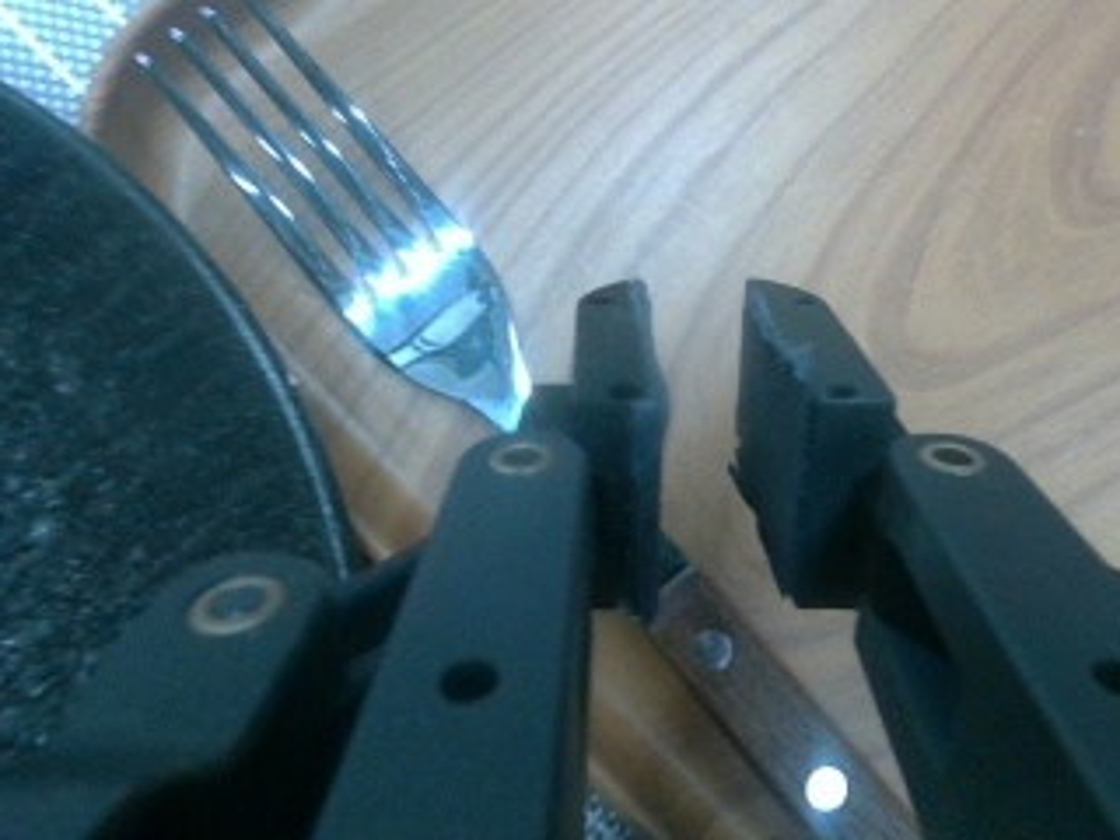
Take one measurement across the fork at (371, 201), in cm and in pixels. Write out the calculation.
Real size ≈ 2.4 cm
Edges: (297, 265), (412, 167)
Size in pixels = √((412 − 297)² + (265 − 167)²) = 151 px
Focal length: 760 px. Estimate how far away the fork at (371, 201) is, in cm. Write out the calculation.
Depth = focal length × real size ÷ size in pixels = 760 × 2.4 ÷ 151 = 12.1 cm
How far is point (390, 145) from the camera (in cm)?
12.6
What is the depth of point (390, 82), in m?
0.128
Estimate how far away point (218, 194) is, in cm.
12.2
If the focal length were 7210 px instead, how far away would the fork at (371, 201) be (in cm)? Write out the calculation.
Depth = focal length × real size ÷ size in pixels = 7210 × 2.4 ÷ 151 = 114.6 cm
